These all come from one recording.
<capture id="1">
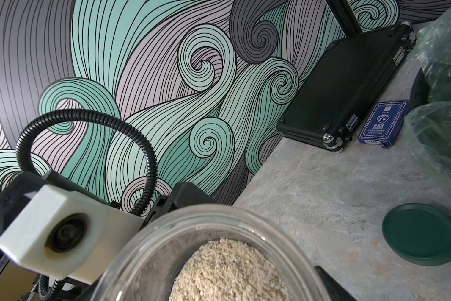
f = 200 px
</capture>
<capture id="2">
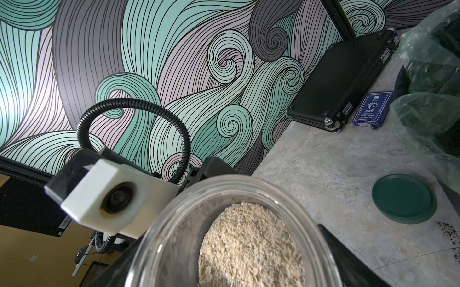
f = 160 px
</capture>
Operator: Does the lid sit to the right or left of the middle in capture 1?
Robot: Right.
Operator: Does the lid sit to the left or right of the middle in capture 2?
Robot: Right.
